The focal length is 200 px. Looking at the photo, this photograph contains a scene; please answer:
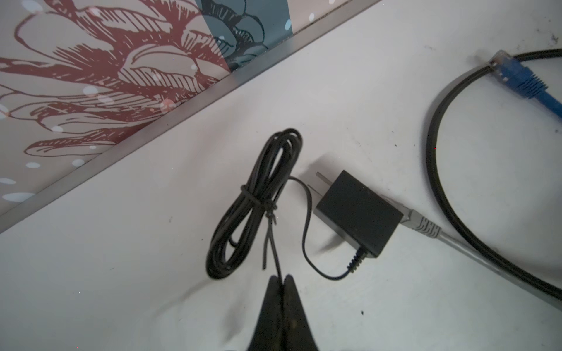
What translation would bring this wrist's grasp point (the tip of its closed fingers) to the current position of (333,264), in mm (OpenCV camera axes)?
(42, 17, 58)

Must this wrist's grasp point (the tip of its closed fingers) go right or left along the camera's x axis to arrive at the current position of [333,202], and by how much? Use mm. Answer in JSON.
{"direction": "right", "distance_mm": 39}

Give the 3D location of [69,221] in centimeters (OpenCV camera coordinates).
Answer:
(-20.8, 4.7, 19.5)

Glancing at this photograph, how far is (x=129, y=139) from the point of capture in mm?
231

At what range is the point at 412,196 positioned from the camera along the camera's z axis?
0.516ft

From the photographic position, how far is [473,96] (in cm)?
17.2

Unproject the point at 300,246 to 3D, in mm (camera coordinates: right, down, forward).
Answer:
(17, 57, 159)

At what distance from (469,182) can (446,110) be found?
0.197 feet

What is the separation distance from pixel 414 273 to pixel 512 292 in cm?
6.0

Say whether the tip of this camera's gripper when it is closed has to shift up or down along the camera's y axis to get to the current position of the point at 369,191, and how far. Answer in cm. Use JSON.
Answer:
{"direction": "up", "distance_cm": 3.8}

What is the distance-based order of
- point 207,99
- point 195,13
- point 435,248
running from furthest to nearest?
point 207,99 → point 195,13 → point 435,248

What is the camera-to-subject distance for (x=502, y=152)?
15.7cm

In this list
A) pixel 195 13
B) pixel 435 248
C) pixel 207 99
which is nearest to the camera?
pixel 435 248

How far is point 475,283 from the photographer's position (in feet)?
0.450

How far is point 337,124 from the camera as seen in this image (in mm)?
182

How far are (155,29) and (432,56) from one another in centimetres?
25.7

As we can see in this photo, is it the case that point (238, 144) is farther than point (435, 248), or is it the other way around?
point (238, 144)

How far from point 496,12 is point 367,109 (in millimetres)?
157

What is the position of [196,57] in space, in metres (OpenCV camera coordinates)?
(-0.089, -0.114, 0.211)

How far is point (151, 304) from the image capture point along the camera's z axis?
6.44 inches

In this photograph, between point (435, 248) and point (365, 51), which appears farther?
point (365, 51)

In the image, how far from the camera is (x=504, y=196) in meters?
0.149

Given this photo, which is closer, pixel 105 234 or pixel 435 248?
pixel 435 248

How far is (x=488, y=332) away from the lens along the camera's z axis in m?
0.129

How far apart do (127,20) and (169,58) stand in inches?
1.62

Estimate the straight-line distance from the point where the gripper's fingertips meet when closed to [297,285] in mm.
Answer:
67

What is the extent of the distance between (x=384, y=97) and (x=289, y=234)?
14.5 centimetres
